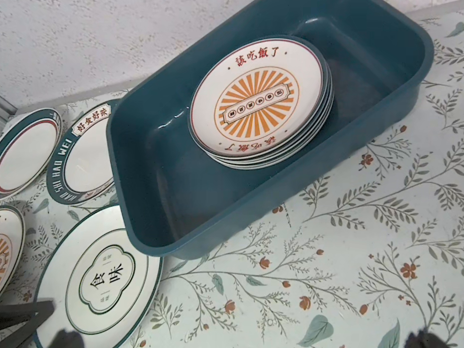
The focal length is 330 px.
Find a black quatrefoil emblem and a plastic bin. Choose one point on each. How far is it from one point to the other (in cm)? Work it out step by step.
Black quatrefoil emblem: at (109, 280), depth: about 40.9 cm
Plastic bin: at (171, 182), depth: about 44.3 cm
Gap across the image: about 13.1 cm
Depth gap = 44.3 - 40.9 = 3.4 cm
Straight-line distance = sqrt(gap across the image^2 + depth gap^2) = sqrt(13.1^2 + 3.4^2) = 13.5 cm
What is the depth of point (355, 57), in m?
0.43
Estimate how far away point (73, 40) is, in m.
0.58
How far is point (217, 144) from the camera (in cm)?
39.6
